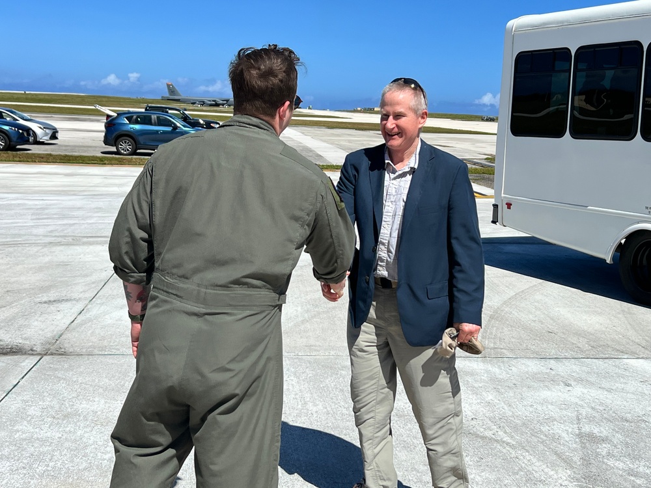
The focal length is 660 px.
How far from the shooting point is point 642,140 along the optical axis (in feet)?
22.3

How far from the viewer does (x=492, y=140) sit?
42.8 meters

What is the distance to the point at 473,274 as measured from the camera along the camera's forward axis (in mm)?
2998

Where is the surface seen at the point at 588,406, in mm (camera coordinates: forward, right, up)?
(4484, 1799, -1110)

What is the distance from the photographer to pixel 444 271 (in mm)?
3061

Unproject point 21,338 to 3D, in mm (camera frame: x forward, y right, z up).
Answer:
(5441, -2523, -785)

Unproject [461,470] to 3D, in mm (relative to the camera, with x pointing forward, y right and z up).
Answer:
(3109, 643, -1072)

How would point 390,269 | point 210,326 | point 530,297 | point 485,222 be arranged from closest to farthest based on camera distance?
point 210,326 → point 390,269 → point 530,297 → point 485,222

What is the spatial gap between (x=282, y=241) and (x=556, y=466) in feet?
8.29

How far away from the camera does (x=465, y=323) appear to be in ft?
9.80

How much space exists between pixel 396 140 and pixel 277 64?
41.6 inches

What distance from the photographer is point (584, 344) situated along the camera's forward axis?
575 cm

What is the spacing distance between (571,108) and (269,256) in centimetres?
653

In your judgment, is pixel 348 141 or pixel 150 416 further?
pixel 348 141

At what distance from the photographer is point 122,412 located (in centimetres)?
211

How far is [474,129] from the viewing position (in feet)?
210

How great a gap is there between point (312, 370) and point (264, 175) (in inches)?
126

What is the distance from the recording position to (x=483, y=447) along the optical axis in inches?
153

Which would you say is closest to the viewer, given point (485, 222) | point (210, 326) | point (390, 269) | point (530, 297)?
point (210, 326)

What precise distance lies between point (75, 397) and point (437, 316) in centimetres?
263

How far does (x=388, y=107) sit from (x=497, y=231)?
8.54 meters

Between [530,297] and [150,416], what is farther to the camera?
[530,297]
